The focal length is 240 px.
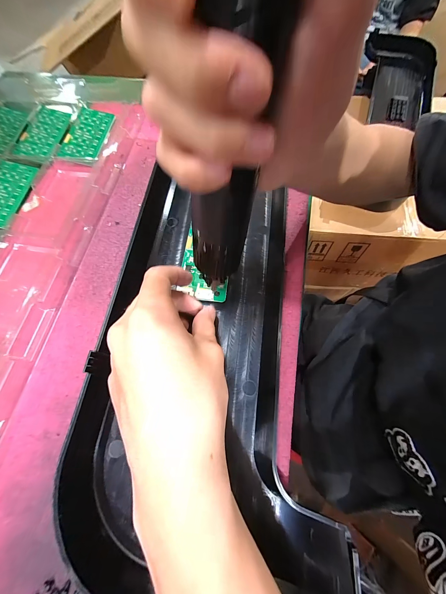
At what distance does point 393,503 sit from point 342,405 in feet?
0.432

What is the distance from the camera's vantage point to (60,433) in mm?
196

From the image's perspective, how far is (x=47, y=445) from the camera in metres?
0.193

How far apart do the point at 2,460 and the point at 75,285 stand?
15.6 cm

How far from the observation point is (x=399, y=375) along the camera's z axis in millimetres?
268

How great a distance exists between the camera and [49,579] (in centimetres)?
16.1

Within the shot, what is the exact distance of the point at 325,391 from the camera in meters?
0.357

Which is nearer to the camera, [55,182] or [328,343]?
[55,182]

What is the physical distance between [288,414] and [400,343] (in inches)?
7.15

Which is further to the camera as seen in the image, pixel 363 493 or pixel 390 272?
pixel 390 272

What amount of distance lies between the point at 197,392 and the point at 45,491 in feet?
0.534

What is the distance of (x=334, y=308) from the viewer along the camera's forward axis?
426 millimetres

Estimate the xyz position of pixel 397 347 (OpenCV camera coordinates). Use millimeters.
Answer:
(206, 60, 282)

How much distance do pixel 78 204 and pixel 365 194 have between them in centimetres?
32.5

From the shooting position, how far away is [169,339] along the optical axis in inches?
5.07

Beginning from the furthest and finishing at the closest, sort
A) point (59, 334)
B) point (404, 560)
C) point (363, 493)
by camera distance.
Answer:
point (404, 560) → point (363, 493) → point (59, 334)

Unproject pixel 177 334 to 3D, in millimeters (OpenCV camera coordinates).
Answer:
(-26, 21, 134)

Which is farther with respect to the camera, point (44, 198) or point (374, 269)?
point (374, 269)

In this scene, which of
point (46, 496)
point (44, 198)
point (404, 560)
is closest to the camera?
point (46, 496)

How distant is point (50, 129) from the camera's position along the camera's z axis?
1.100 feet

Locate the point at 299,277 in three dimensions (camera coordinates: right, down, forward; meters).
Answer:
(0.076, -0.019, 0.237)

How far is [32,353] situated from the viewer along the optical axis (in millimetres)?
221

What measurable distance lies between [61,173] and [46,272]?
154mm
